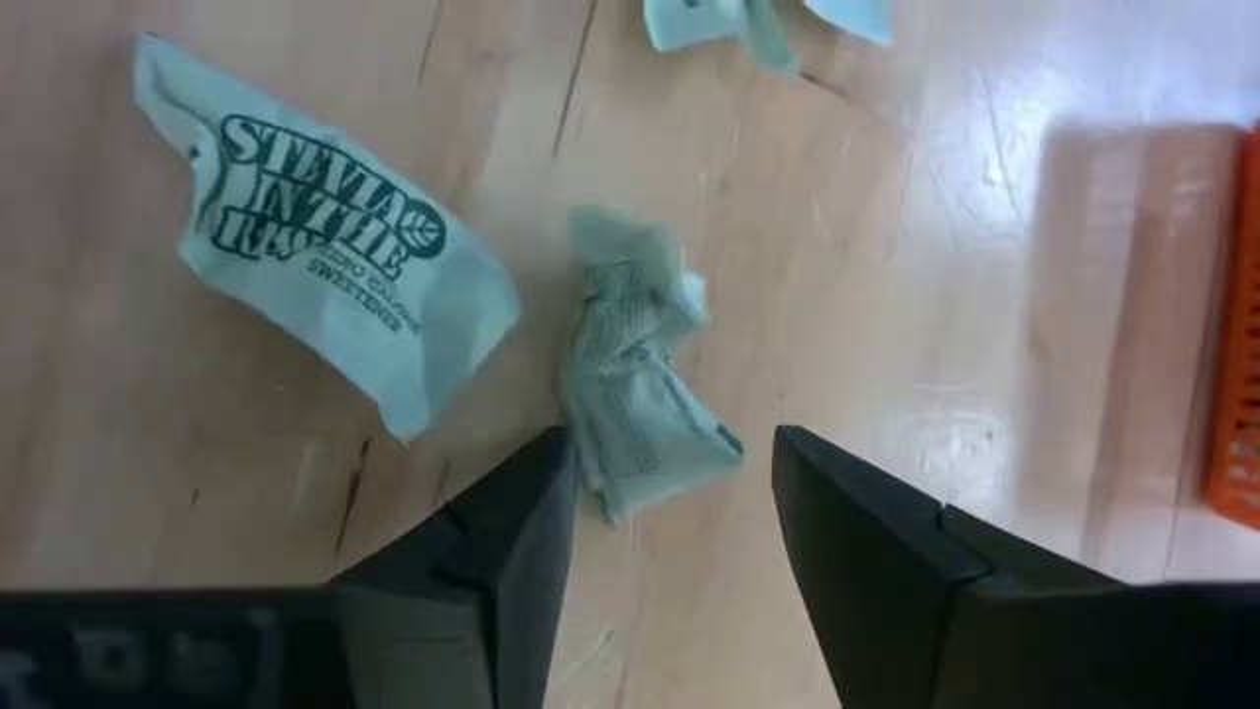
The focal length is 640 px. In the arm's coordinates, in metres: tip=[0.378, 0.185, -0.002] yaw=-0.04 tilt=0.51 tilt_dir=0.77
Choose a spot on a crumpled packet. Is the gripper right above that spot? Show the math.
Crumpled packet: pixel (634, 394)
Spot straight below the gripper: (687, 459)
Offset right in the picture ≈ -0.009 m
Offset up in the picture ≈ 0.012 m
Picture right, in the arm's axes = (cos(yaw), sin(yaw)) = (cos(-0.04), sin(-0.04)) = (0.999, -0.040)
Picture up, in the arm's axes = (-sin(yaw), cos(yaw)) = (0.040, 0.999)
Move = offset right · picture right + offset up · picture up = -0.009 · (0.999, -0.040) + 0.012 · (0.040, 0.999) = (-0.009, 0.012) m
Target = tip + move = (0.378, 0.185) + (-0.009, 0.012) = (0.369, 0.197) m
Length of the move = √((-0.009)² + 0.012²) = 0.015 m
Lined up (within 0.02 m)? 0.015 < 0.02, so yes
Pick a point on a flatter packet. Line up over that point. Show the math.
Flatter packet: pixel (327, 217)
Spot straight below the gripper: (687, 459)
Offset right in the picture ≈ -0.055 m
Offset up in the picture ≈ 0.035 m
Picture right, in the arm's axes = (cos(yaw), sin(yaw)) = (cos(-0.04), sin(-0.04)) = (0.999, -0.040)
Picture up, in the arm's axes = (-sin(yaw), cos(yaw)) = (0.040, 0.999)
Move = offset right · picture right + offset up · picture up = -0.055 · (0.999, -0.040) + 0.035 · (0.040, 0.999) = (-0.054, 0.037) m
Target = tip + move = (0.378, 0.185) + (-0.054, 0.037) = (0.324, 0.222) m
Length of the move = √((-0.054)² + 0.037²) = 0.065 m
Lined up to begin with (within 0.02 m)? 0.065 ≥ 0.02, so no
